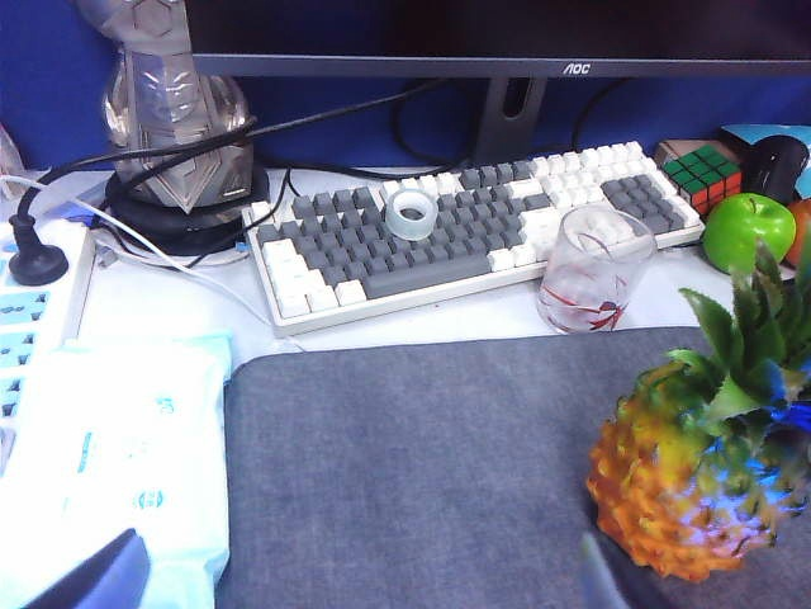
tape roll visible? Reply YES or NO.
YES
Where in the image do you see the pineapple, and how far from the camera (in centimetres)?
(672, 496), 28.9 centimetres
